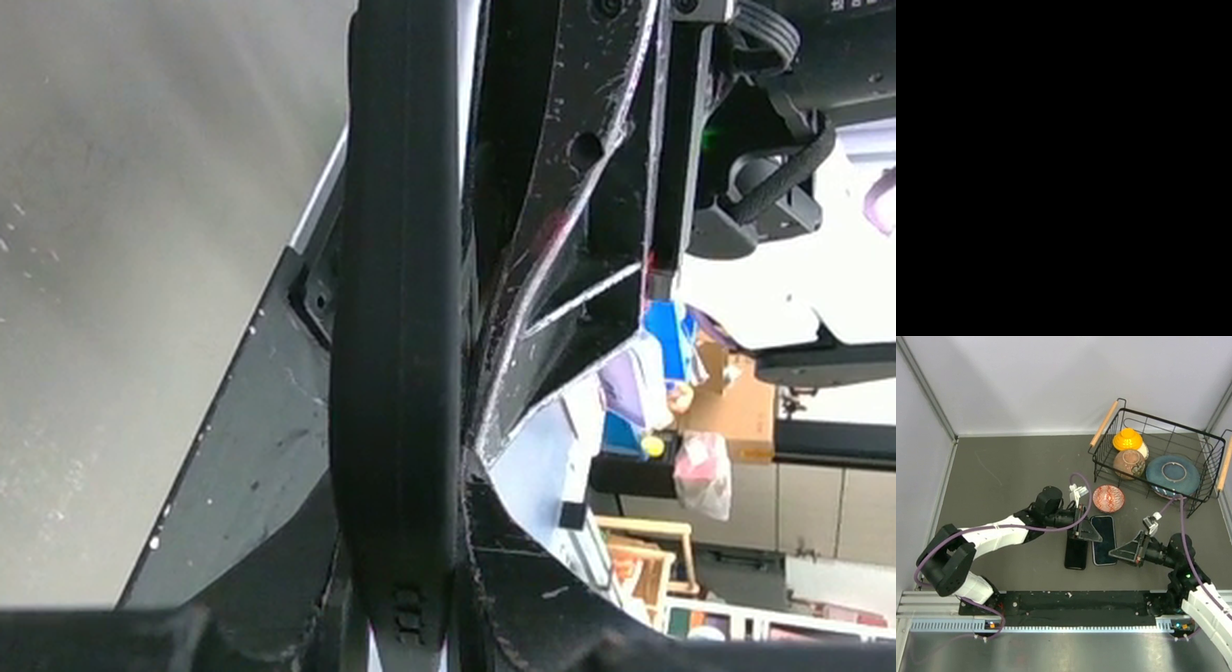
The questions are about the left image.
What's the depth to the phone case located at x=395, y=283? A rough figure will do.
Approximately 7 centimetres.

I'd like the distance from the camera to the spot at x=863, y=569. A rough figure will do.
Approximately 428 centimetres.

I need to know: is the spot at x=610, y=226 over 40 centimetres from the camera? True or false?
False.

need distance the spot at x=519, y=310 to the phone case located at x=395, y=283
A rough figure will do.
Approximately 12 centimetres.

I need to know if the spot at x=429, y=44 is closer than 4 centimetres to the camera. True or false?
False.

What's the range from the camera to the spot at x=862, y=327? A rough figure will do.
Approximately 55 centimetres.

